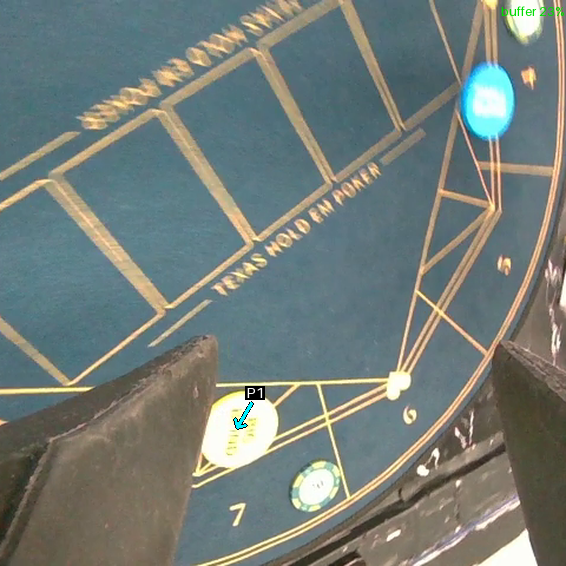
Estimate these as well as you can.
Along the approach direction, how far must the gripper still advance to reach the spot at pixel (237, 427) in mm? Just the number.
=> 55
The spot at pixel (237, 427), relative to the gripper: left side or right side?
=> left
